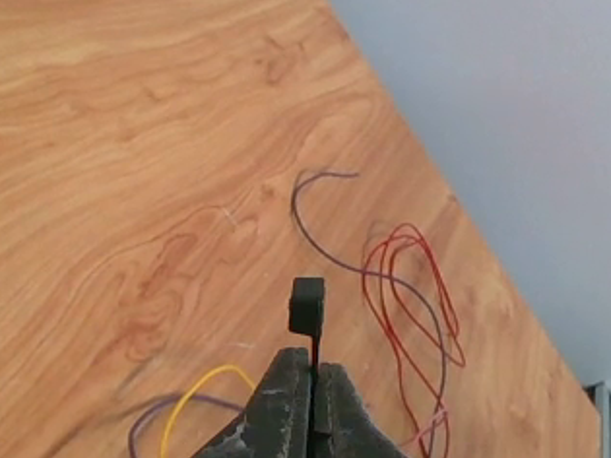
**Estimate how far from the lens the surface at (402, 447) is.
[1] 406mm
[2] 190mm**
1

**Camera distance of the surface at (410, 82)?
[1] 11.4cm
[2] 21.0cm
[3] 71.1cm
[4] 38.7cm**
3

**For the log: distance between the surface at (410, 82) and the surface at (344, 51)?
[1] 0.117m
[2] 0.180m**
1

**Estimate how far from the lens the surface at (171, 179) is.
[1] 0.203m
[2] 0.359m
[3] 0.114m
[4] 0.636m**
2

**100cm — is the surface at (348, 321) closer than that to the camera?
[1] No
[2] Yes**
2

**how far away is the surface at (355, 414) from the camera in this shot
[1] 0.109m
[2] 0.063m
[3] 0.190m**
1

